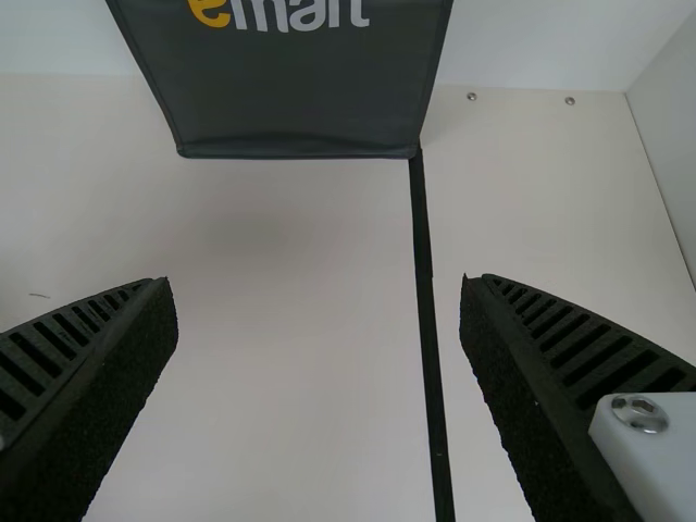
Pixel (597, 321) appears at a camera distance of 0.086 m.
From the lens, pixel (271, 143) is about 0.507 m away.
The depth at pixel (382, 24) is 0.367 m.
Measured point to point, pixel (253, 412) and pixel (412, 119) are 0.354 m apart.
distance from pixel (382, 24) to pixel (597, 321) is roughly 0.355 m
By my estimate, pixel (388, 190) is 0.519 m from the camera.
Of pixel (445, 133) and pixel (412, 119), the more remote from the camera is pixel (445, 133).
